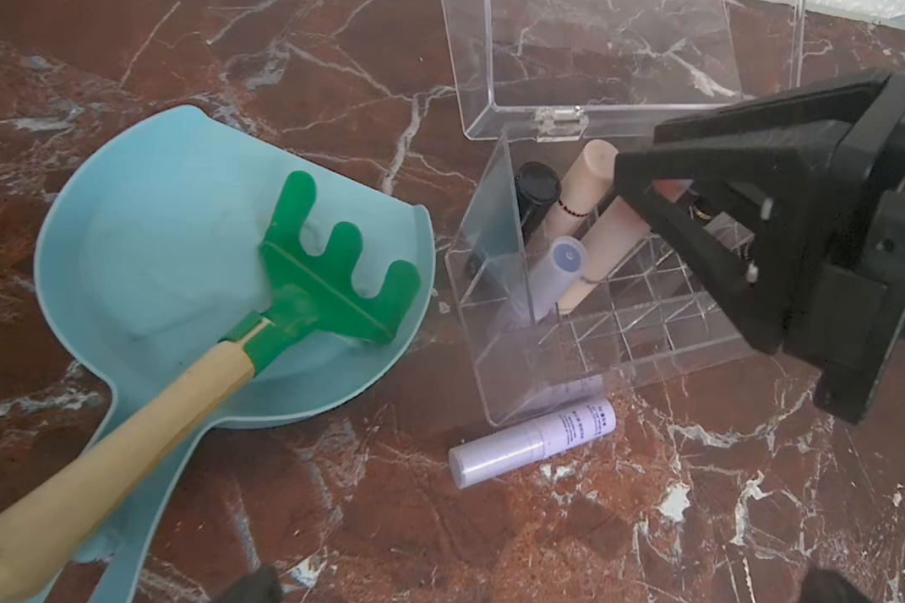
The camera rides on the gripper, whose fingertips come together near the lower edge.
**What about the lilac lipstick at (535,441), within 0.079 meters of the jaw tips? Return JSON.**
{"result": false}

